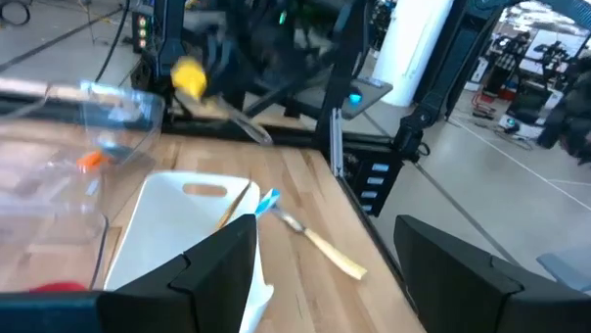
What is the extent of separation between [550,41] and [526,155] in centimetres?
144.5

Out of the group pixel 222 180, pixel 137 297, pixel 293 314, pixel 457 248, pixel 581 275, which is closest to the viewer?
pixel 137 297

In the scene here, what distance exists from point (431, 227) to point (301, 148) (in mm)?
651

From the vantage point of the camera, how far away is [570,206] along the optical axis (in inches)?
120.07

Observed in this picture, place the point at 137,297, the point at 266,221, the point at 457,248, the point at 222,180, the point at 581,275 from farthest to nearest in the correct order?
the point at 581,275 > the point at 266,221 > the point at 222,180 > the point at 457,248 > the point at 137,297

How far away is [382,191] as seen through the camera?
84.2 cm

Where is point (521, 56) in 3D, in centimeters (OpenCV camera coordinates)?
(302.0, -147.3, 420.0)

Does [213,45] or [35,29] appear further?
[35,29]

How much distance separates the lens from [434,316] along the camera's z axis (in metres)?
0.08

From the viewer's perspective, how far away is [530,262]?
6.858 feet

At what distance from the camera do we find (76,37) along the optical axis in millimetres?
3811

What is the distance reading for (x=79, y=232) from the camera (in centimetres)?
38.4

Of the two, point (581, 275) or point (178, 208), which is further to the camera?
point (581, 275)

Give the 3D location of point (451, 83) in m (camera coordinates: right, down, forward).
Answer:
(0.362, -0.191, 0.731)

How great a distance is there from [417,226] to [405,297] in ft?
1.23

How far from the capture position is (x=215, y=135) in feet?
2.22

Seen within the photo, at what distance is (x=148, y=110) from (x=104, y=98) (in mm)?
79

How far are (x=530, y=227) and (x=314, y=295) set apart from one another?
2.83 m

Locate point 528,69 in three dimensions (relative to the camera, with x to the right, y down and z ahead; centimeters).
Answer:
(309.6, -129.1, 415.7)

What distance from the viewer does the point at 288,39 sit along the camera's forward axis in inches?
14.54

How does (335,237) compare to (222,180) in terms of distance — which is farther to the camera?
(335,237)

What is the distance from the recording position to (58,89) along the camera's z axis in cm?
67.9

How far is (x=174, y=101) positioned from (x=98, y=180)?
250mm
